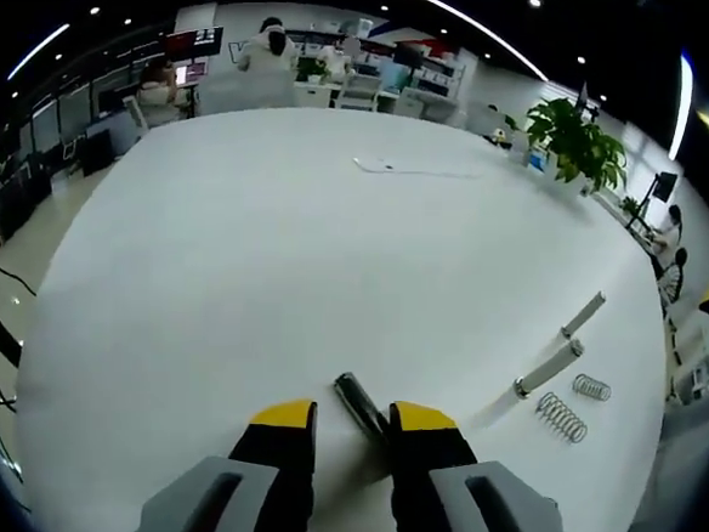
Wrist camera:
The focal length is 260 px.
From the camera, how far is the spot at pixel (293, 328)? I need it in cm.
about 15.3 cm

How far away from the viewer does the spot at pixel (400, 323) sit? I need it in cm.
about 16.9 cm

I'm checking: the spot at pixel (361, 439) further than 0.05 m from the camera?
yes

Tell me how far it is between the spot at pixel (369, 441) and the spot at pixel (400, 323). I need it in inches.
about 3.2 in

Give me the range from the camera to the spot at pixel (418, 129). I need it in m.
about 0.761 m

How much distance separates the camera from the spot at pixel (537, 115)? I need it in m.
about 0.556 m

